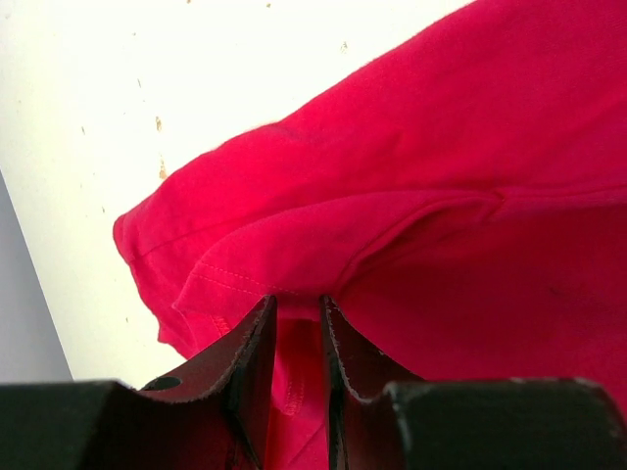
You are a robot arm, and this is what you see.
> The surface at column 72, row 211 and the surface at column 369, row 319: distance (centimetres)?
30.5 centimetres
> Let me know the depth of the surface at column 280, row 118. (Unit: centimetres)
17.6 centimetres
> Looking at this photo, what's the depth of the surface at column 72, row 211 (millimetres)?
333 millimetres
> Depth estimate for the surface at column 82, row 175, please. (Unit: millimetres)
307 millimetres
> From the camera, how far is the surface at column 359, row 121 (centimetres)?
13.7 centimetres
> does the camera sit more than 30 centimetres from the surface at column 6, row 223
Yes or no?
yes
